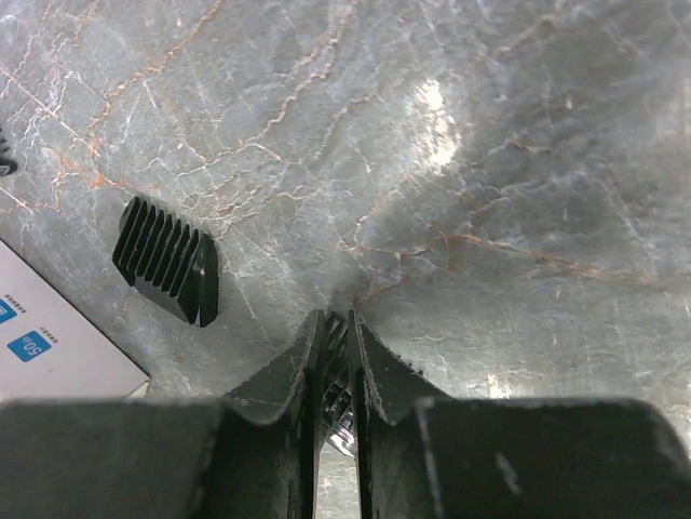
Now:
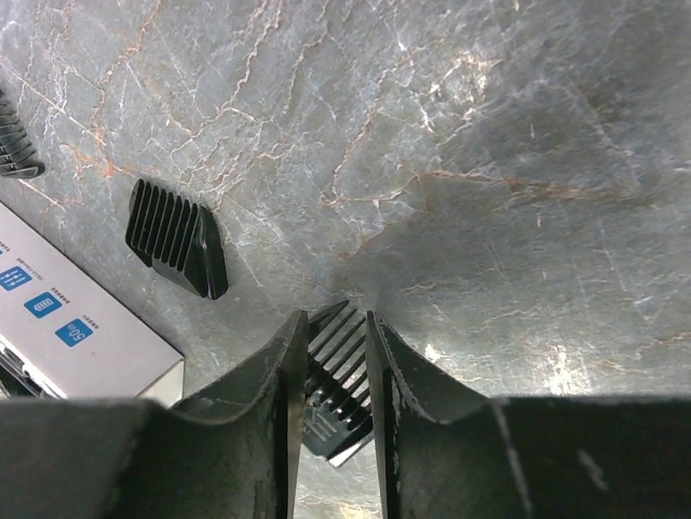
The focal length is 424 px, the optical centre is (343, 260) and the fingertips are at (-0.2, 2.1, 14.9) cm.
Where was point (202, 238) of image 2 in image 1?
[201, 264]
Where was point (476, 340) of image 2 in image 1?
[477, 392]
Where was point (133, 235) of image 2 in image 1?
[122, 253]
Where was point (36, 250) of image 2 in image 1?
out of view
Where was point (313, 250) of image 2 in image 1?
[321, 290]
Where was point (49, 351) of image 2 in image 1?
[1, 367]
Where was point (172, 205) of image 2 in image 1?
[170, 228]
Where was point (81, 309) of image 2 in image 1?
[39, 321]
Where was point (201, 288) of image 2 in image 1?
[190, 313]
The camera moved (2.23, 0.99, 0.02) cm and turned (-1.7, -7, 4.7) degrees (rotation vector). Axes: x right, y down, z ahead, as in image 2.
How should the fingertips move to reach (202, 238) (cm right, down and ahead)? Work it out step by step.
In image 1: (201, 264)
Lens distortion: small
Without the rotation = (201, 264) rotated by (1.7, 7, -4.7) degrees = (257, 261)
Parallax in x = 257 - 202 = 55 px
Pixels from centre = 257 - 343 = -86 px
Depth = (focal length * move right - pixels from centre * move ahead) / parallax = (424 * 2.23 - (-86) * 0.02) / 55 = (945.52 - (-1.72)) / 55 = 947.24 / 55 = 17.2 cm
Right of the camera = (x - centre x) * depth / focal length = (202 - 343) * 17.2 / 424 = -5.7 cm
Down from the camera = (y - centre y) * depth / focal length = (238 - 260) * 17.2 / 424 = -0.9 cm
From the fingertips = (right, down, depth) - fingertips = (-5.7, -0.9, 17.2) - (-0.2, 2.1, 14.9) = (-5.5, -3.0, 2.3) cm
If I closed now, would that point be between the fingertips? no
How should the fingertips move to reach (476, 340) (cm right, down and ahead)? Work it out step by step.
In image 1: (477, 392)
Lens distortion: small
Without the rotation = (477, 392) rotated by (1.7, 7, -4.7) degrees = (546, 370)
Parallax in x = 546 - 476 = 70 px
Pixels from centre = 546 - 343 = 203 px
Depth = (focal length * move right - pixels from centre * move ahead) / parallax = (424 * 2.23 - 203 * 0.02) / 70 = (945.52 - 4.06) / 70 = 941.46 / 70 = 13.4 cm
Right of the camera = (x - centre x) * depth / focal length = (476 - 343) * 13.4 / 424 = 4.2 cm
Down from the camera = (y - centre y) * depth / focal length = (340 - 260) * 13.4 / 424 = 2.5 cm
From the fingertips = (right, down, depth) - fingertips = (4.2, 2.5, 13.4) - (-0.2, 2.1, 14.9) = (4.4, 0.4, -1.5) cm
If I closed now, would that point be between the fingertips? maybe
